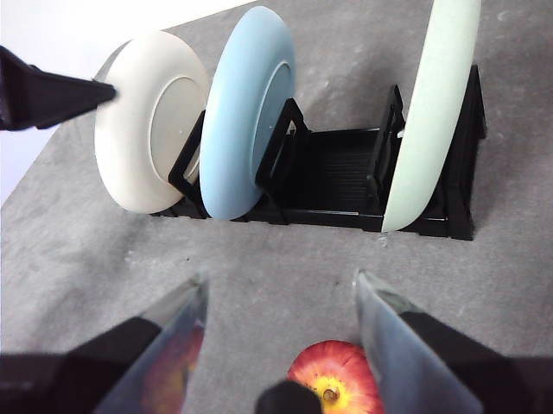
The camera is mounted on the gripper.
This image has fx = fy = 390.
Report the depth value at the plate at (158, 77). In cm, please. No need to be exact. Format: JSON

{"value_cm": 39}

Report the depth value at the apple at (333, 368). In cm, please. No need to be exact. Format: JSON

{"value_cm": 25}

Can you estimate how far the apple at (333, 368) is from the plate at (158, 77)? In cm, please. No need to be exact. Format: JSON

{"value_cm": 31}

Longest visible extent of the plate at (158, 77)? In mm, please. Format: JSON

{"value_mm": 188}

